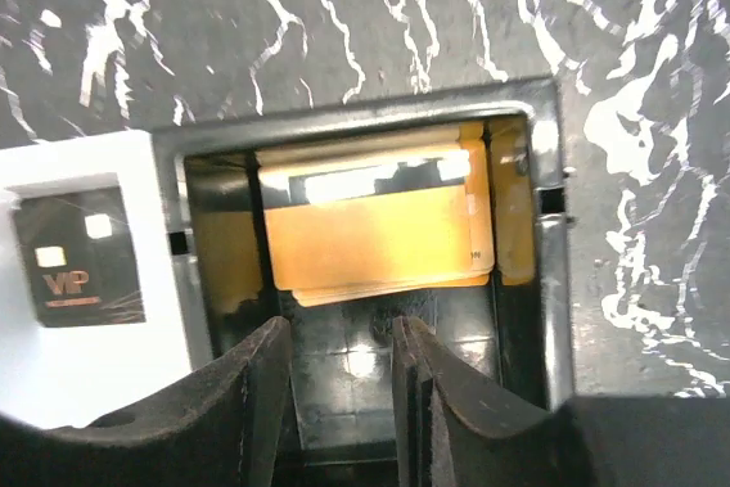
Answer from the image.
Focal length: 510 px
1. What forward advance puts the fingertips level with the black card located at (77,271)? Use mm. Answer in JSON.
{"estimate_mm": 65}
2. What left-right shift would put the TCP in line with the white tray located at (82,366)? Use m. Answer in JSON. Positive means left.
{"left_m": 0.131}
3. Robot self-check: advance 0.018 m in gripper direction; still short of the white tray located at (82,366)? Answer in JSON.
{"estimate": true}
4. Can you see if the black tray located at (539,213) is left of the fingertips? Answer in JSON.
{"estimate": false}
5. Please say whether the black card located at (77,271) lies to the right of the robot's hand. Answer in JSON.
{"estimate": false}
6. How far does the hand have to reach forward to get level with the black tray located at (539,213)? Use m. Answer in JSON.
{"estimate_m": 0.023}
